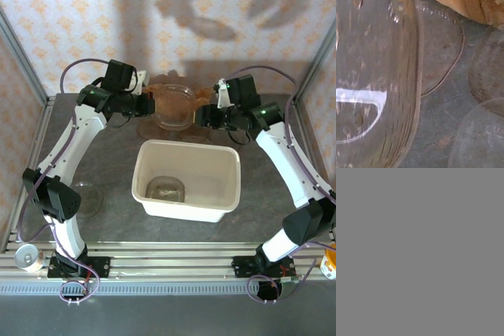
Q: Depth estimate for point [485, 127], please.
A: around 379 mm
Q: Tell me how far into the scene point [477, 141] sits, measured from the camera.
A: around 378 mm
Q: How far into the scene is point [497, 9], counting from the camera?
A: around 371 mm
Q: Please tell me the depth of point [453, 67] as seen from the camera.
A: around 425 mm
Q: Can you estimate how far point [477, 141] is from point [472, 7]?
A: around 167 mm
Q: So how far away from us is point [422, 120] in this picture?
A: around 417 mm
Q: How far away from the viewer does point [472, 7] sit?
A: around 375 mm
